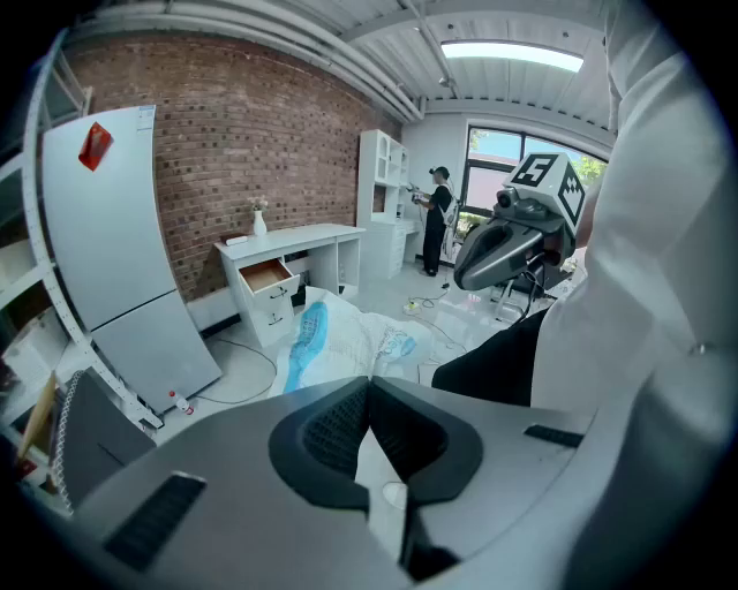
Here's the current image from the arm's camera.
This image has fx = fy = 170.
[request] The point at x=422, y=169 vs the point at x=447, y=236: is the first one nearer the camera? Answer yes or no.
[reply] no
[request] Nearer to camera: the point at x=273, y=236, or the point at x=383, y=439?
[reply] the point at x=383, y=439
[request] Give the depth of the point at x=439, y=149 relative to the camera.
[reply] ~2.49 m
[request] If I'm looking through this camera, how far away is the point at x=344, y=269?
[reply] ~2.05 m
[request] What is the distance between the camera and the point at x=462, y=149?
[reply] ~2.32 m
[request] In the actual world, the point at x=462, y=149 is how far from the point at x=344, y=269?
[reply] ~2.99 m
